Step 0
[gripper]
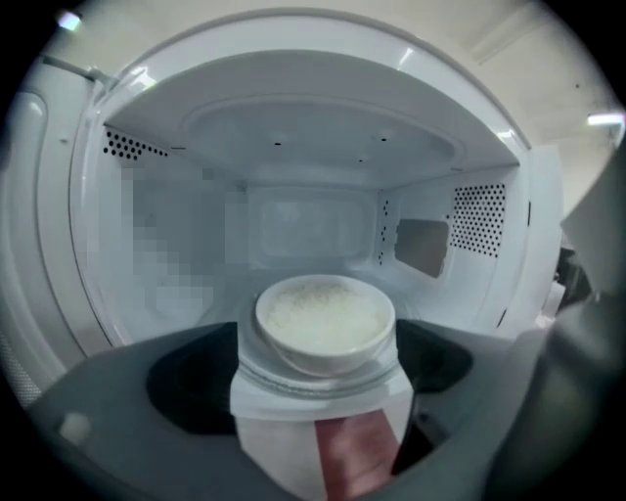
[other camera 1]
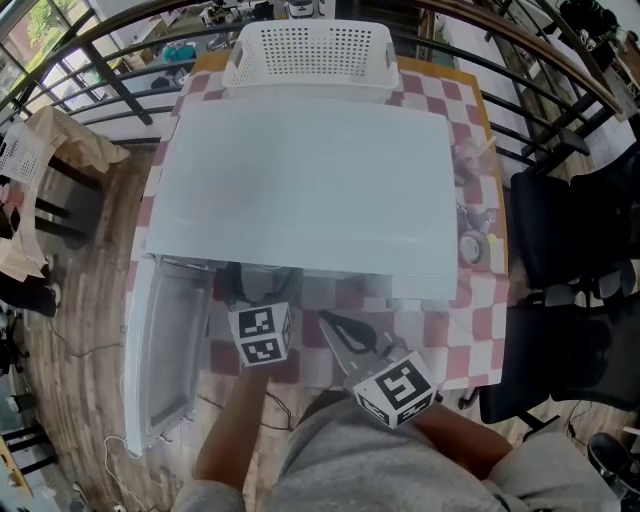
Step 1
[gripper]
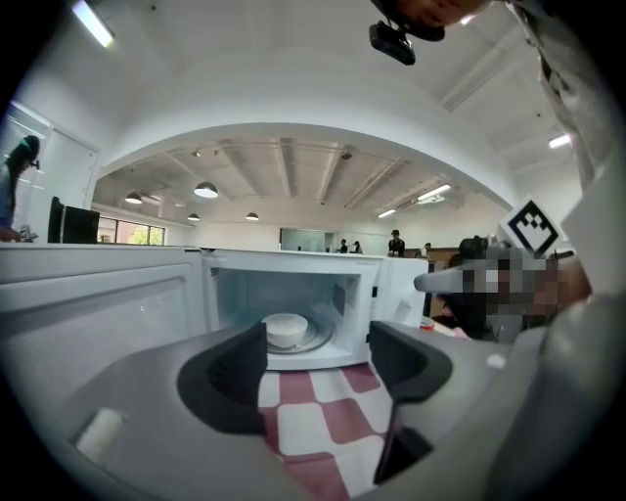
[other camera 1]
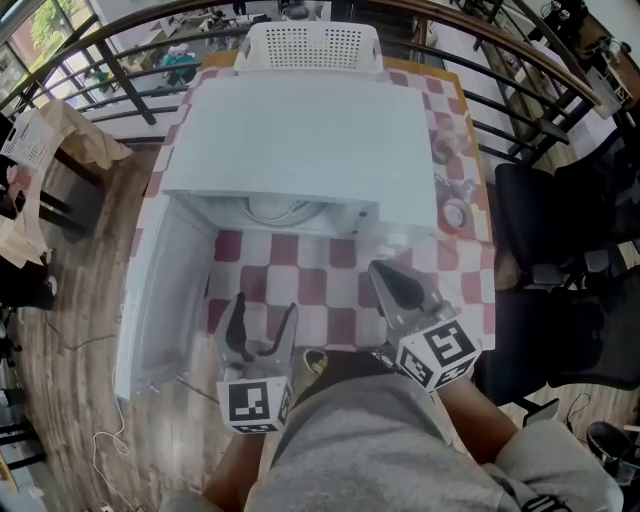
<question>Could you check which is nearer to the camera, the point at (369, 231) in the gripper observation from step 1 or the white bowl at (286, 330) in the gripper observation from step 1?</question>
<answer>The white bowl at (286, 330) in the gripper observation from step 1.</answer>
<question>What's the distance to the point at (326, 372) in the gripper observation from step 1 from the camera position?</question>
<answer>Approximately 0.264 metres.</answer>
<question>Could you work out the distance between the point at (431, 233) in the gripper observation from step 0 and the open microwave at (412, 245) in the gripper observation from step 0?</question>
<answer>Approximately 0.039 metres.</answer>
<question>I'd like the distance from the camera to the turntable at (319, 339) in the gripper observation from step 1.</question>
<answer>Approximately 0.323 metres.</answer>
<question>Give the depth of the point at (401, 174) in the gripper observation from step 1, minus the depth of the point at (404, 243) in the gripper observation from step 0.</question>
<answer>3.479 metres.</answer>
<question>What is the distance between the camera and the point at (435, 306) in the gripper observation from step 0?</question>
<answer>Approximately 0.141 metres.</answer>
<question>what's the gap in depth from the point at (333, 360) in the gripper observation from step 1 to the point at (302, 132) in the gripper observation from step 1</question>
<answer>Approximately 0.905 metres.</answer>
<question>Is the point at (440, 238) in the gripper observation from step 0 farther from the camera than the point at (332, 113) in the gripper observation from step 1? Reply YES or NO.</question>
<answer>NO.</answer>
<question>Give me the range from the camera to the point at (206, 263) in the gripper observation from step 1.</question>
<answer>Approximately 0.222 metres.</answer>
